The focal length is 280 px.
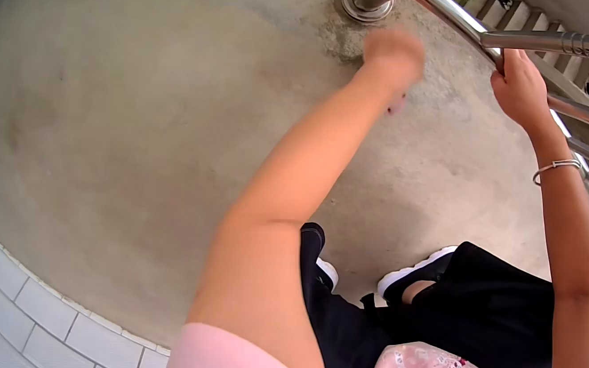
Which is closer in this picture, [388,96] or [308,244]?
[388,96]

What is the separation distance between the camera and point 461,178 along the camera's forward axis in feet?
1.641

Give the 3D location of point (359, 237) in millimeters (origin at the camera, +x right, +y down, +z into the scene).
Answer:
(134, 111, 551)

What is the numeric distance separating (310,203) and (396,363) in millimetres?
159

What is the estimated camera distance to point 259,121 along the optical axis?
1.523ft

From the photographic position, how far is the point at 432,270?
52.1 cm

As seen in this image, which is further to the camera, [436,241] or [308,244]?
[436,241]

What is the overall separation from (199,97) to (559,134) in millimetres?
520

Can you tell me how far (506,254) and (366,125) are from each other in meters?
0.698

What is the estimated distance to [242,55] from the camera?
0.411m

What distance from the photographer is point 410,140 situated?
0.464 m

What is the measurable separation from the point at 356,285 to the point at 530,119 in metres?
0.529

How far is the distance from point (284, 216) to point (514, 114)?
285 millimetres

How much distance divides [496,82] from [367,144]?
24.8 cm

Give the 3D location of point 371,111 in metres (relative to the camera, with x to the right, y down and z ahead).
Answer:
(0.074, -0.074, 0.262)

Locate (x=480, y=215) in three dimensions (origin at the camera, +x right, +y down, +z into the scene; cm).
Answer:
(43.6, 6.7, 53.9)

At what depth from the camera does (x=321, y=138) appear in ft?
0.791

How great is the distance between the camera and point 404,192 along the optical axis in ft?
1.688

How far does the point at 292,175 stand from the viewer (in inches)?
9.04

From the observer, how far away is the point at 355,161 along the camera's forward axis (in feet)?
1.592
